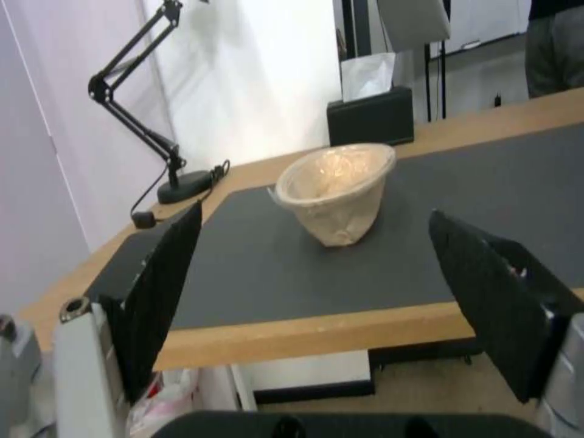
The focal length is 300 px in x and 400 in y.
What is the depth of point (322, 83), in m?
0.827
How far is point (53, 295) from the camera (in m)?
0.459
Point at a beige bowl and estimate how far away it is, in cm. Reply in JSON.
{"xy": [331, 199], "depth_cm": 31.0}
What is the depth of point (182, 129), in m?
0.900
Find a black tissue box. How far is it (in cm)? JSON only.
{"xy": [382, 117], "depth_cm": 68.1}
